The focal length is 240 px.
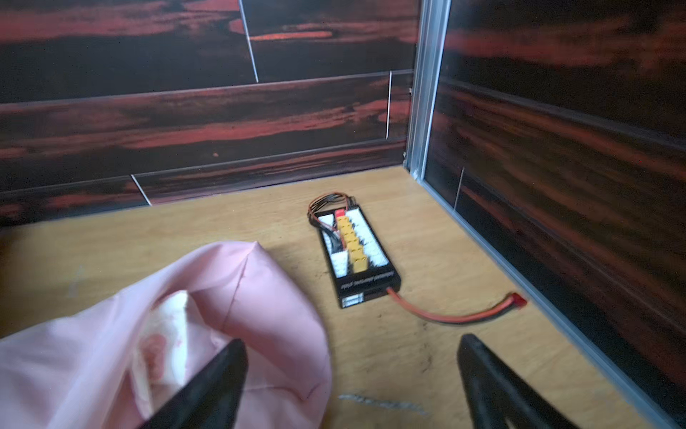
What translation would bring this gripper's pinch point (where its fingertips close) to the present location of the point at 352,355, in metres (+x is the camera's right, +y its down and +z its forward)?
(0.003, 0.062, 0.108)

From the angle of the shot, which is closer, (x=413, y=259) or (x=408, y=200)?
(x=413, y=259)

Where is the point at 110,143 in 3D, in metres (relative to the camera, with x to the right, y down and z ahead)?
(-0.363, -0.097, 0.363)

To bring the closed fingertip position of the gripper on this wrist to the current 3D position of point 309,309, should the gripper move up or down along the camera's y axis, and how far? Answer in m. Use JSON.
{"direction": "down", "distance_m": 0.028}

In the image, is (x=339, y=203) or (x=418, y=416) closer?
(x=418, y=416)

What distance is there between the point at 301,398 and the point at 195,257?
131mm

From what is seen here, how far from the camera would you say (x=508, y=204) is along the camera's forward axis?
0.315m

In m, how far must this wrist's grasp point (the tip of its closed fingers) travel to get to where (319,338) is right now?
0.116

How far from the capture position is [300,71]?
1.245 feet

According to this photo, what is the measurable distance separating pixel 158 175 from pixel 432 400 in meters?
0.483

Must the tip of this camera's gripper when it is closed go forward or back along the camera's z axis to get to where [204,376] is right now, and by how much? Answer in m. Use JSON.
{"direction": "back", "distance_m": 0.024}

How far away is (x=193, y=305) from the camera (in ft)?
0.554

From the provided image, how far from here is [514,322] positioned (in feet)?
0.725

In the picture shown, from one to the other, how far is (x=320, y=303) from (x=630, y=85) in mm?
309

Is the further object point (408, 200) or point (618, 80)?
point (408, 200)

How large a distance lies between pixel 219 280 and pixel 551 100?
35.7 centimetres

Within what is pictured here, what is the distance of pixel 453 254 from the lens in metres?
0.290

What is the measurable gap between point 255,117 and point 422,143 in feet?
1.023

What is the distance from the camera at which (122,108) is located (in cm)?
34.3

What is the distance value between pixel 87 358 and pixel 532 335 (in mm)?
334

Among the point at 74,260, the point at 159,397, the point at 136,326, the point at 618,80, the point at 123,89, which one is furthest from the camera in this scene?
the point at 123,89

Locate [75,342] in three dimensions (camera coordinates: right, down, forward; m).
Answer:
(-0.186, 0.082, 0.163)

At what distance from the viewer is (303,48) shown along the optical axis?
0.365 m

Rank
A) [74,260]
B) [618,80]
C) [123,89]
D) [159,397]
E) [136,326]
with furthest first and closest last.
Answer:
1. [123,89]
2. [74,260]
3. [618,80]
4. [136,326]
5. [159,397]

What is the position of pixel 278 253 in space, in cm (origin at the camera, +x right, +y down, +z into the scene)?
(-8.9, 4.8, 30.1)

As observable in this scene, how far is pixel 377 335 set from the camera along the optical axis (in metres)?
0.215

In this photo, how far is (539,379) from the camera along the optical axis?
7.28 inches
